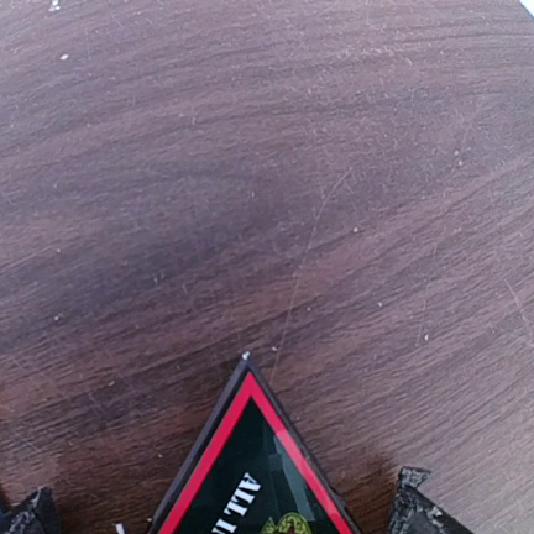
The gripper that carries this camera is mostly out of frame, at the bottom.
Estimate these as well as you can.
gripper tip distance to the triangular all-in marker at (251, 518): 0.4 in
